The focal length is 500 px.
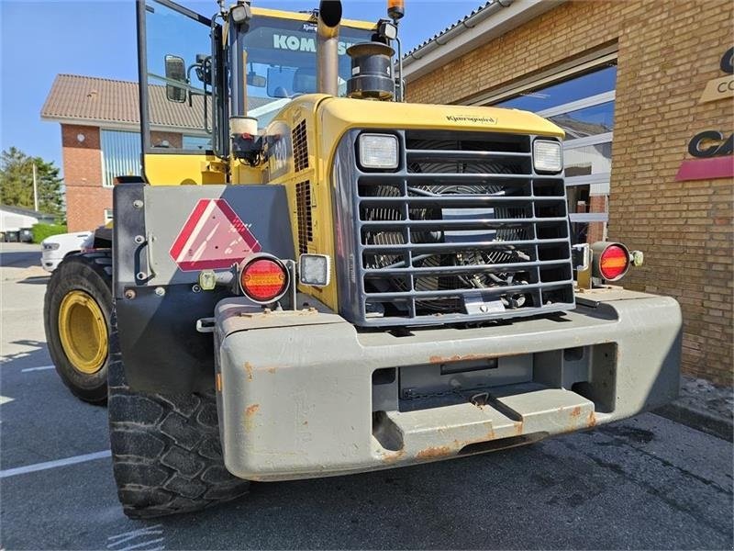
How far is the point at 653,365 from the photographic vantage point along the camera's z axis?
94.4 inches

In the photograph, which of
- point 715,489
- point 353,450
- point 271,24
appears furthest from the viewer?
point 271,24

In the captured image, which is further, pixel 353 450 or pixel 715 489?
pixel 715 489

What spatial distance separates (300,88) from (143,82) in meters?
1.09

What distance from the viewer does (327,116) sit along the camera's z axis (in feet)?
7.36

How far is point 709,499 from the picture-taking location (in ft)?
9.61

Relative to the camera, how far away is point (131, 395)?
2494mm

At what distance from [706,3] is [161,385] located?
5505 millimetres

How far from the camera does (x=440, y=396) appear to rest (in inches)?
88.9

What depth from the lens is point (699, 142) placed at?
460 cm

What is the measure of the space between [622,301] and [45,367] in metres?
5.99

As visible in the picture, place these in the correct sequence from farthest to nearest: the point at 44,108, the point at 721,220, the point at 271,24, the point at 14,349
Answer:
1. the point at 44,108
2. the point at 14,349
3. the point at 721,220
4. the point at 271,24

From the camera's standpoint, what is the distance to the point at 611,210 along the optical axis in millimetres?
5578

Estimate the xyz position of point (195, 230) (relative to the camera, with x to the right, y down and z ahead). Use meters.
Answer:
(-0.86, -0.23, 2.50)

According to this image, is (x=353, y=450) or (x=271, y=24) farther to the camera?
(x=271, y=24)

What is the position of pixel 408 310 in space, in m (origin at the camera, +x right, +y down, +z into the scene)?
(0.19, 0.16, 2.21)

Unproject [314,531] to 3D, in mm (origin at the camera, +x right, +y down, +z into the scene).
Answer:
(-273, 1321, 2570)

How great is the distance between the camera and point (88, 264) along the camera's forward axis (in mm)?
3781

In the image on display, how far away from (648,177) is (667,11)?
1.61 meters

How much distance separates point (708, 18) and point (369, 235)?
4422mm

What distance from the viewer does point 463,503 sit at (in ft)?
9.24

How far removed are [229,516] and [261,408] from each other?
4.31 ft

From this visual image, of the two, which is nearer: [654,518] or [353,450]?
[353,450]
